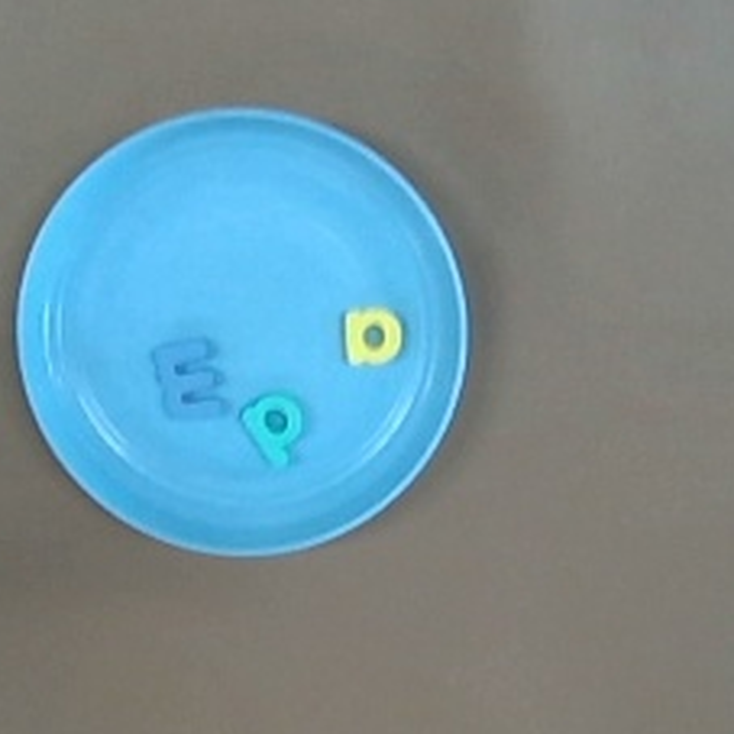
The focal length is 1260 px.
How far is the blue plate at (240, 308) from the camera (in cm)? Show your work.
True span ≈ 19.7 cm
Opposite edges: (17, 333), (467, 333)
Apparent span = 467 - 17 = 450 px
Depth = focal length × true span / apparent span = 1260 × 19.7 / 450 = 55.2 cm
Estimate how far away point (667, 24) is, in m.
0.544
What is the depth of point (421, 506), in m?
0.585
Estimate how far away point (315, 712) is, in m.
0.605
